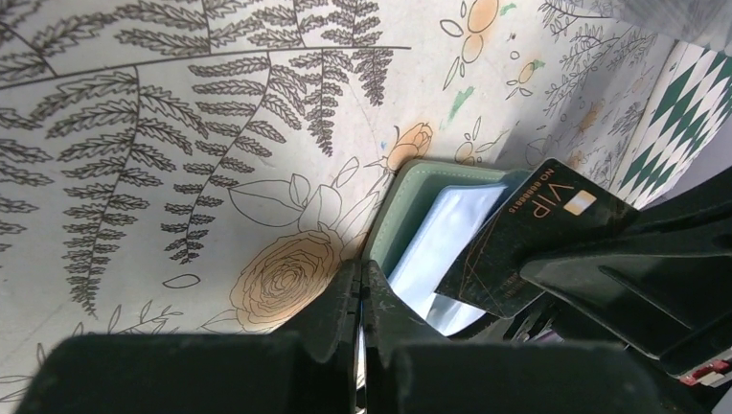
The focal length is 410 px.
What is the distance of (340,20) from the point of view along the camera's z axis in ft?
0.298

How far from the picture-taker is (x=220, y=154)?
0.090 m

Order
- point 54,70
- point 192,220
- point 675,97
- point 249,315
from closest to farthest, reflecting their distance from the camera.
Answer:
point 54,70 < point 192,220 < point 249,315 < point 675,97

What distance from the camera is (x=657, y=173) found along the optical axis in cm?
42.5

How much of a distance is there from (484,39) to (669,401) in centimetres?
37.9

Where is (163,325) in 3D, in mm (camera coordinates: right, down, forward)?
(-54, 31, 107)

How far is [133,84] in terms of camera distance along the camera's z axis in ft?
0.235

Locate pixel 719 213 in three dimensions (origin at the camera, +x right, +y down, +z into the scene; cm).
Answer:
(14.8, 0.3, 17.1)

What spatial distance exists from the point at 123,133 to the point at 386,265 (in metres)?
0.104

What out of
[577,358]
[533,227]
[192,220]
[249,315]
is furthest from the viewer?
[533,227]

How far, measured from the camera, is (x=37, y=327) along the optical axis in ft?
0.279

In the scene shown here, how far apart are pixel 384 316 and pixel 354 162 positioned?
0.048 metres

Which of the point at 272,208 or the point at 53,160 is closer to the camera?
the point at 53,160

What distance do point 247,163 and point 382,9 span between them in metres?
0.048

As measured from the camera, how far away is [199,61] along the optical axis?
0.077m

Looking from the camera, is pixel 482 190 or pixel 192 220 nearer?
pixel 192 220

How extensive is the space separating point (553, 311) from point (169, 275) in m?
0.418

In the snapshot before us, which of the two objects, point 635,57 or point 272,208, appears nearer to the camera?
point 272,208

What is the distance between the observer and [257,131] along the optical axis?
93 mm

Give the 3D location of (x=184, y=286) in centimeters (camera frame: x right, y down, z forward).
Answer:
(-4.7, 2.0, 10.5)

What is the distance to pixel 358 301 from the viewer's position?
10.7 cm

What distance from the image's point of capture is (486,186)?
0.165 meters
